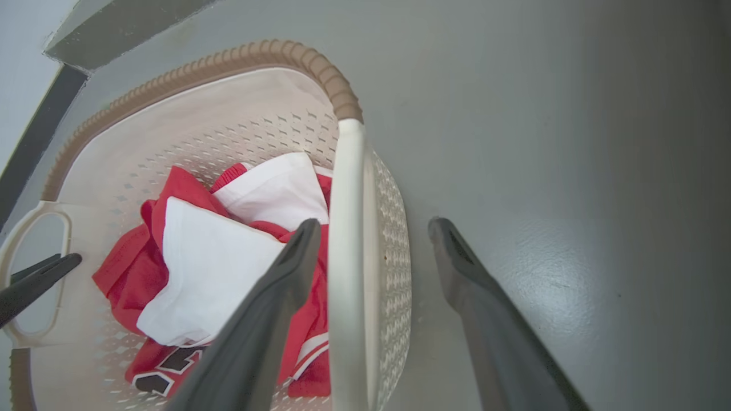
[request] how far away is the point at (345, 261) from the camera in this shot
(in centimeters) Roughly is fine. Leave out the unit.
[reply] 8
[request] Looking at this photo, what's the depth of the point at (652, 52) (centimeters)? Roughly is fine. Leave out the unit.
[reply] 19
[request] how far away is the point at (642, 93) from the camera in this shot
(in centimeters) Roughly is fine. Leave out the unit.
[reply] 19
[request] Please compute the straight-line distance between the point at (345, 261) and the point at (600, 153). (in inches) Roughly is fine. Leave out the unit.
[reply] 8
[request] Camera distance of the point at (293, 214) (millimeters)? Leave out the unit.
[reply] 228
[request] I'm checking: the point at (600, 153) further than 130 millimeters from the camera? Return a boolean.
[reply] true
